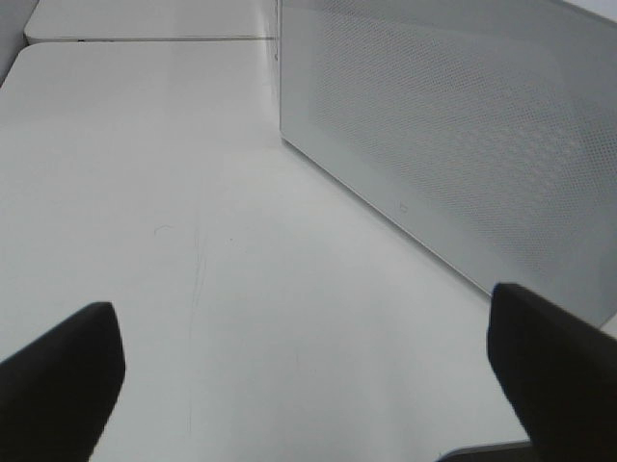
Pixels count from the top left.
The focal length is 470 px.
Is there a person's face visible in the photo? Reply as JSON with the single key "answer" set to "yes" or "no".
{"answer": "no"}

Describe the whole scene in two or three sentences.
A mostly bare white surface fills much of the view, with a grey sheet covered in small holes at the upper right. Two dark, blurry gripper fingers reach in from the lower left and lower right. Part of a dark object with a curved edge shows at the bottom right.

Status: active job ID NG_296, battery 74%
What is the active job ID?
NG_296

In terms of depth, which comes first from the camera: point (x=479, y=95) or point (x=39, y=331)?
Pretty sure it's point (x=479, y=95).

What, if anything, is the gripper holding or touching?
The gripper does not appear to be holding anything.

